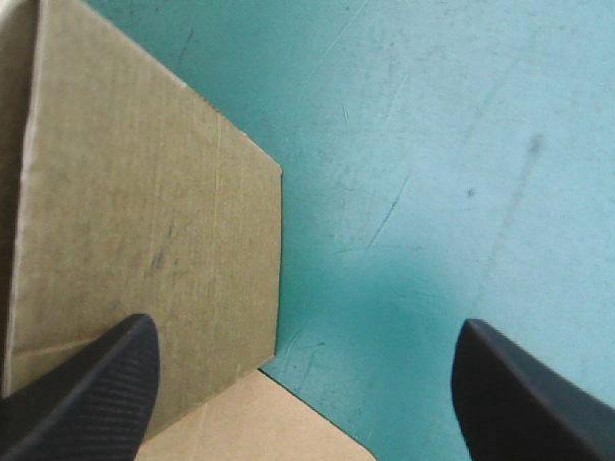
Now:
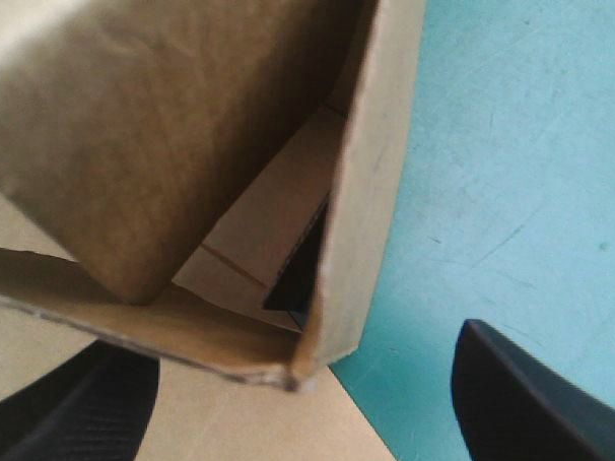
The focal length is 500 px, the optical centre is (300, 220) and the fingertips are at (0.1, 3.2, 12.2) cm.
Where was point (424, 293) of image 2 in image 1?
[334, 286]
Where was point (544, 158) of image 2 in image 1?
[398, 130]
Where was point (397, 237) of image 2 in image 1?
[295, 244]
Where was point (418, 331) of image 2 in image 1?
[340, 320]
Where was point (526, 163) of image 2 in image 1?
[384, 140]
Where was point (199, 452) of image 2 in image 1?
out of view
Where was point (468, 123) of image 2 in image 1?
[325, 120]
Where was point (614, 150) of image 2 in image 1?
[456, 102]
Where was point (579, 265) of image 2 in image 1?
[456, 215]
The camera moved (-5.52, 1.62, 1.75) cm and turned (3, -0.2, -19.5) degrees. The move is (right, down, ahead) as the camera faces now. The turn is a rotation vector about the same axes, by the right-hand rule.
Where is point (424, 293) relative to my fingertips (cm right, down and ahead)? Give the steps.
Same point in image 1: (334, 286)
Lens distortion: small
Corrected for the turn = (334, 286) rotated by (-3, 0.2, 19.5) degrees = (307, 320)
Parallax in x = 307 - 424 = -117 px
Pixels from centre = 307 - 300 = 7 px
Depth = (focal length * move right - pixels from centre * move ahead) / parallax = (500 * (-5.52) - 7 * 1.75) / (-117) = (-2760 - 12.25) / (-117) = -2772.25 / (-117) = 23.7 cm
Right of the camera = (x - centre x) * depth / focal length = (424 - 300) * 23.7 / 500 = 5.9 cm
Down from the camera = (y - centre y) * depth / focal length = (293 - 220) * 23.7 / 500 = 3.5 cm
From the fingertips = (right, down, depth) - fingertips = (5.9, 3.5, 23.7) - (0.1, 3.2, 12.2) = (5.8, 0.3, 11.5) cm
If I closed now, would that point be between the fingertips? no
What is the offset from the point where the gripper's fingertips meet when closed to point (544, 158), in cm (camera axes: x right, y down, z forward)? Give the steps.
Same point in image 1: (398, 130)
Lens distortion: small
Corrected for the turn = (398, 130) rotated by (-3, 0.2, 19.5) degrees = (419, 194)
Parallax in x = 419 - 544 = -125 px
Pixels from centre = 419 - 300 = 119 px
Depth = (focal length * move right - pixels from centre * move ahead) / parallax = (500 * (-5.52) - 119 * 1.75) / (-125) = (-2760 - 208.25) / (-125) = -2968.25 / (-125) = 23.7 cm
Right of the camera = (x - centre x) * depth / focal length = (544 - 300) * 23.7 / 500 = 11.6 cm
Down from the camera = (y - centre y) * depth / focal length = (158 - 220) * 23.7 / 500 = -2.9 cm
From the fingertips = (right, down, depth) - fingertips = (11.6, -2.9, 23.7) - (0.1, 3.2, 12.2) = (11.5, -6.1, 11.5) cm
If I closed now, would that point be between the fingertips? no
